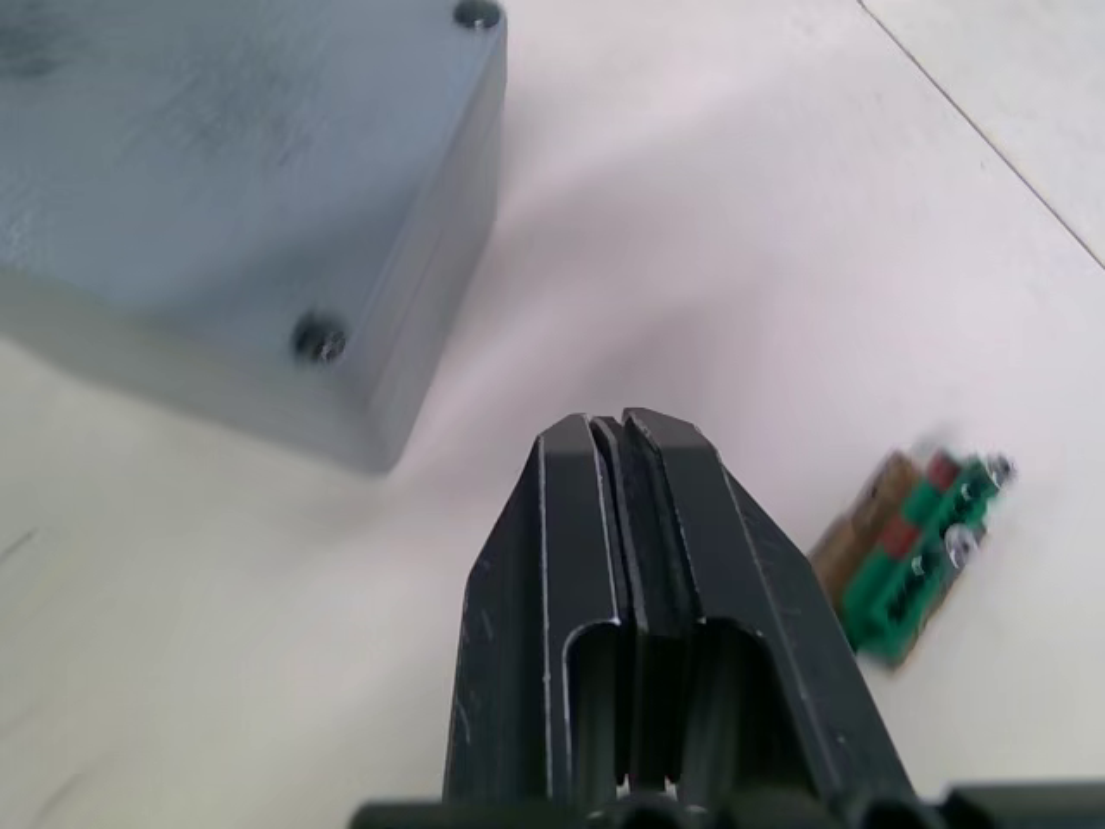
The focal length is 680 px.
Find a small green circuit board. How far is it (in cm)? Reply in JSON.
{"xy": [926, 544], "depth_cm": 13.5}
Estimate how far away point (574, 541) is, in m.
0.064
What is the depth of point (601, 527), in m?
0.066
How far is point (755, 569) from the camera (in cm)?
6.2
